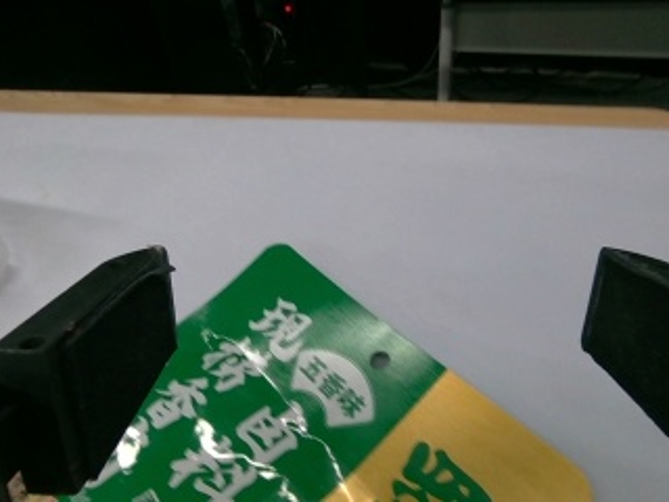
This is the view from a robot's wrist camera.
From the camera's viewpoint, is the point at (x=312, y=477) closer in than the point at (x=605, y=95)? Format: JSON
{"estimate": true}
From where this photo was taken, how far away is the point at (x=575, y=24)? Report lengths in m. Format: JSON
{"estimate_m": 1.304}
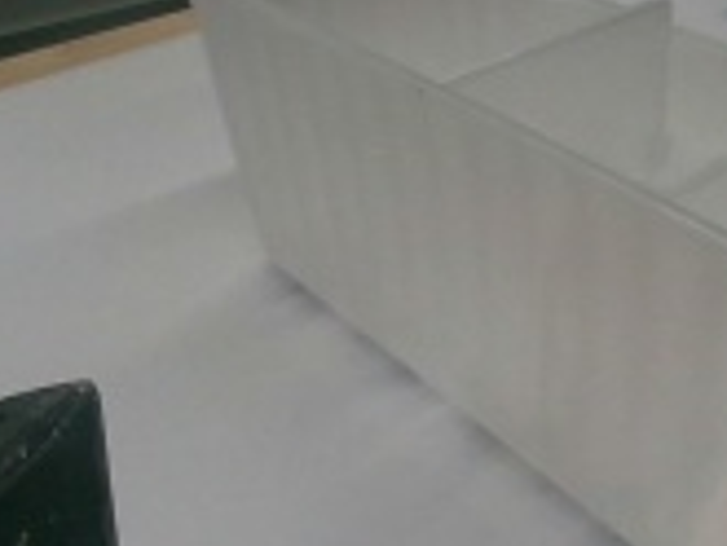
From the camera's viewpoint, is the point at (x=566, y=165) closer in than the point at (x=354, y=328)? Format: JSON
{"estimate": true}
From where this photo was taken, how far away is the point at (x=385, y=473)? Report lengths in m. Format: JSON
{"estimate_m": 0.228}
